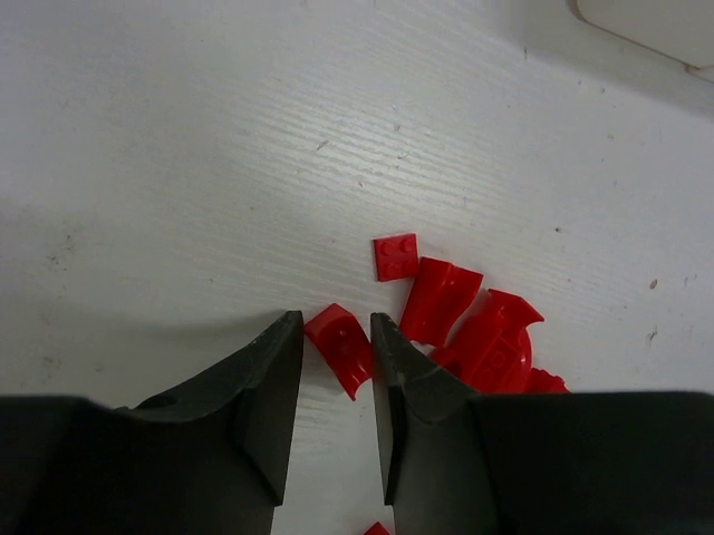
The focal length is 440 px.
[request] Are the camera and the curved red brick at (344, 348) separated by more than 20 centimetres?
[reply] No.
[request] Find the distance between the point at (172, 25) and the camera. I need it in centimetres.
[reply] 12.6 centimetres or so.
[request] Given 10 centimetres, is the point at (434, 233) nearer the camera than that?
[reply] No.
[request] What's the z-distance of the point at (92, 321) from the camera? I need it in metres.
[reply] I'd estimate 0.129 metres.
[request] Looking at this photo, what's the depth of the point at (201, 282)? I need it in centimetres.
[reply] It's about 13.9 centimetres away.
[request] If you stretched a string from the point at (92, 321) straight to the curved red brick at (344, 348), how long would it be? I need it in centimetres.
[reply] About 7.9 centimetres.
